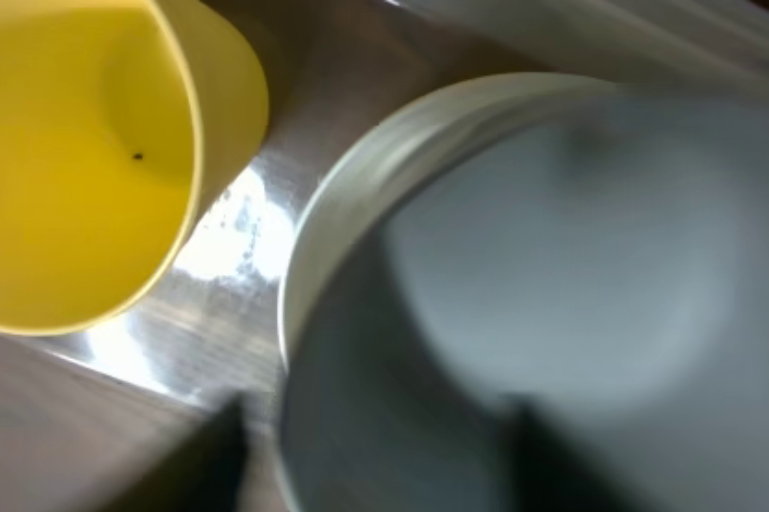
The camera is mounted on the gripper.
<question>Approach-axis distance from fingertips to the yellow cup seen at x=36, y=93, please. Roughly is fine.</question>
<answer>3in along the approach axis.</answer>
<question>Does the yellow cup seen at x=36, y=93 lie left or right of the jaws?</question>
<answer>Left.</answer>
